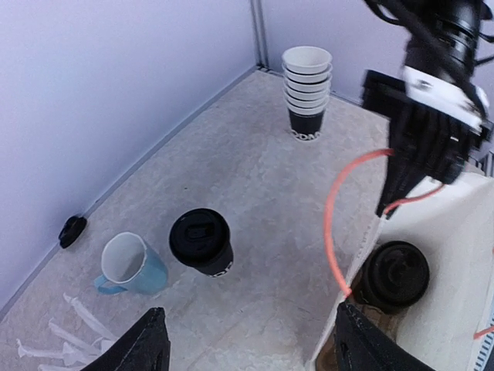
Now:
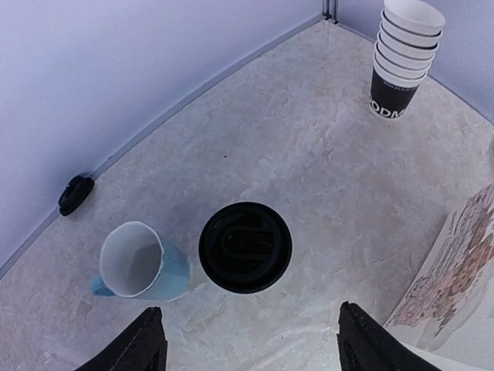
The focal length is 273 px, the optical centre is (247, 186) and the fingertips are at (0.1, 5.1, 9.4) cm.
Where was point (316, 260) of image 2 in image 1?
[259, 252]
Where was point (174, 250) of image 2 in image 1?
[154, 258]
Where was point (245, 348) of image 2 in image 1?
[215, 324]
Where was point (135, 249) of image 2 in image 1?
[127, 256]
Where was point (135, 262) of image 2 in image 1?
[128, 267]
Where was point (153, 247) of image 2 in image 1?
[140, 255]
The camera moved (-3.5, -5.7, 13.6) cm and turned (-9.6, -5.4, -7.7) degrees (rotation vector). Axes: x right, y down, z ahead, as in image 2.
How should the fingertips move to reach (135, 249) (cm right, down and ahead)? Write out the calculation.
Match in image 1: (127, 256)
Lens distortion: noticeable, but triangulation still works here
With the camera's turn undone = (127, 256) rotated by (9.6, 5.4, 7.7) degrees = (154, 193)
Shift in y = 193 - 249 = -56 px
Pixels from centre = 193 - 186 = 7 px
Depth = (focal length × move down - pixels from centre × move ahead) / shift = (273 × (-5.7) - 7 × 13.6) / (-56) = (-1556.1 - 95.2) / (-56) = -1651.3 / (-56) = 29.5 cm
Right of the camera ≈ -13.2 cm
Down from the camera ≈ 7.4 cm
Offset = (right, down, depth) - fingertips = (-13.2, 7.4, 29.5) - (0.1, 5.1, 9.4) = (-13.3, 2.3, 20.1) cm
Between the fingers? no
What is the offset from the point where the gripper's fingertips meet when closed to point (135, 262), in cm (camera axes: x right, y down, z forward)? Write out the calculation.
Match in image 1: (128, 267)
Lens distortion: noticeable, but triangulation still works here
With the camera's turn undone = (128, 267) rotated by (9.6, 5.4, 7.7) degrees = (154, 204)
Shift in y = 204 - 262 = -58 px
Pixels from centre = 204 - 186 = 18 px
Depth = (focal length × move down - pixels from centre × move ahead) / shift = (273 × (-5.7) - 18 × 13.6) / (-58) = (-1556.1 - 244.8) / (-58) = -1800.9 / (-58) = 31.1 cm
Right of the camera ≈ -13.9 cm
Down from the camera ≈ 9.4 cm
Offset = (right, down, depth) - fingertips = (-13.9, 9.4, 31.1) - (0.1, 5.1, 9.4) = (-14.0, 4.3, 21.7) cm
Between the fingers? no
